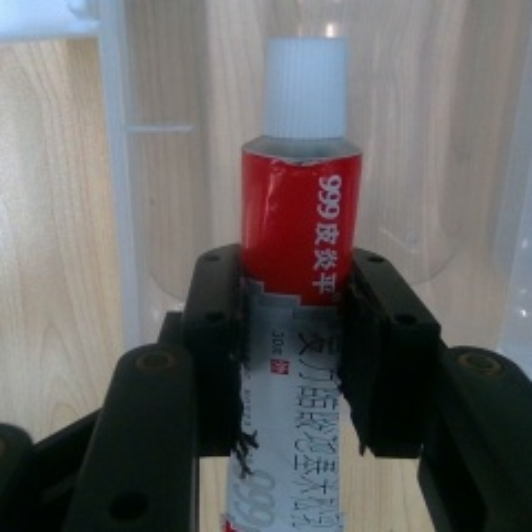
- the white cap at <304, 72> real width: 1.4 centimetres.
